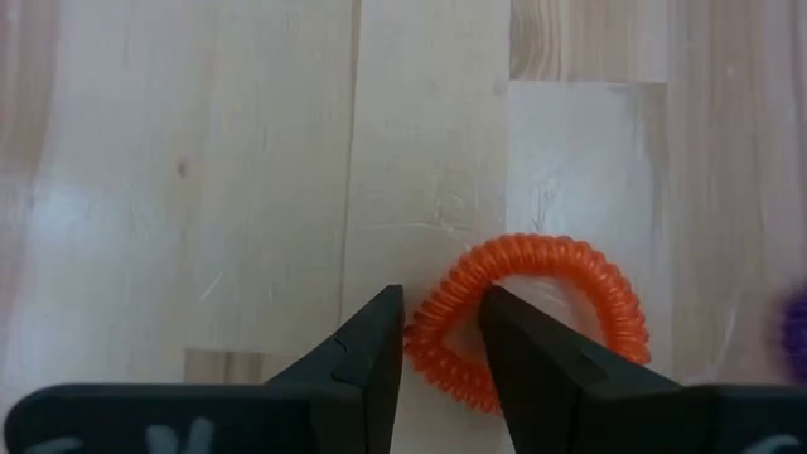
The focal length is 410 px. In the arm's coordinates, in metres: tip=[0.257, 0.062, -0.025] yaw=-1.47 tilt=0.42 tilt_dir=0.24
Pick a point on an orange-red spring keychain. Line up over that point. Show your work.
Orange-red spring keychain: at (550, 255)
Where the gripper would land: (445, 299)
Offset right in the image ≈ 0.022 m
Offset up in the image ≈ 0.012 m
Image right, in the arm's axes = (cos(yaw), sin(yaw)) = (cos(-1.47), sin(-1.47)) = (0.101, -0.995)
Image up, in the arm's axes = (-sin(yaw), cos(yaw)) = (0.995, 0.101)
Move = offset right × image right + offset up × image up = 0.022 × (0.101, -0.995) + 0.012 × (0.995, 0.101) = (0.014, -0.021) m
Goal = tip + move = (0.257, 0.062) + (0.014, -0.021) = (0.271, 0.041) m
Distance to move = √(0.014² + (-0.021)²) = 0.025 m
Lined up already (within 0.02 m)? 0.025 ≥ 0.02, so no
